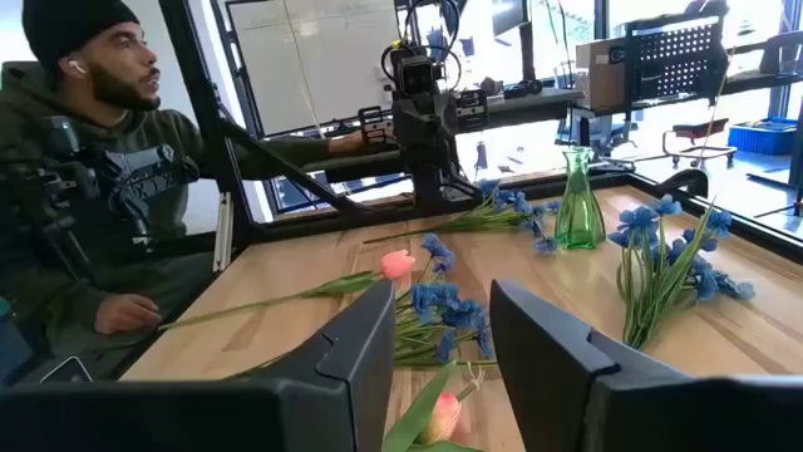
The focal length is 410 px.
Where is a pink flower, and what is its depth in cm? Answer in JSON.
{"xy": [397, 261], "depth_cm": 54.4}
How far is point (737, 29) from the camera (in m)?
2.119
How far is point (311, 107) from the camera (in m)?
3.414
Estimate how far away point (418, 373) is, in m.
0.362
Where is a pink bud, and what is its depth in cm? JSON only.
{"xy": [439, 431], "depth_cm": 27.0}
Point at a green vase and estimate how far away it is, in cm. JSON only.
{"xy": [581, 225], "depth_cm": 54.2}
